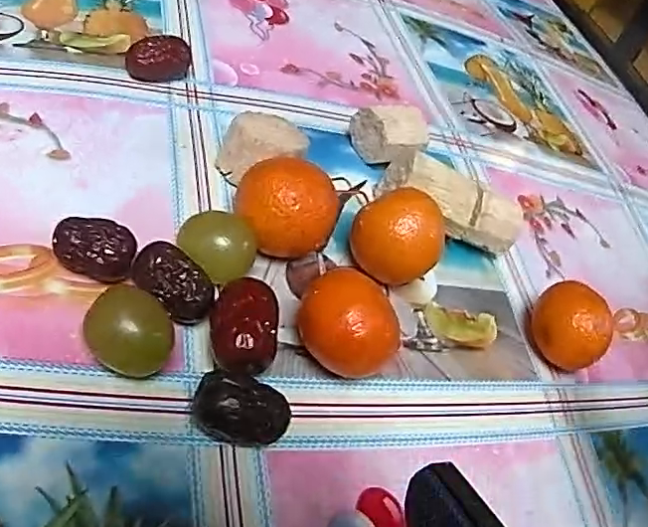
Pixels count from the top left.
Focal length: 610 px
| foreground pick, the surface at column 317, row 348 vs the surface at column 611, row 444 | the surface at column 317, row 348 |
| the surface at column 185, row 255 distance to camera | 18.3 centimetres |
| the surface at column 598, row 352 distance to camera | 23.2 centimetres |
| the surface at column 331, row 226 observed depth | 20.8 centimetres |
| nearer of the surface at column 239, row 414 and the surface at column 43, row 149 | the surface at column 239, row 414 |
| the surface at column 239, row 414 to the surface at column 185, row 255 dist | 5.3 centimetres |
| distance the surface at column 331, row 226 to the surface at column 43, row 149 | 10.9 centimetres |
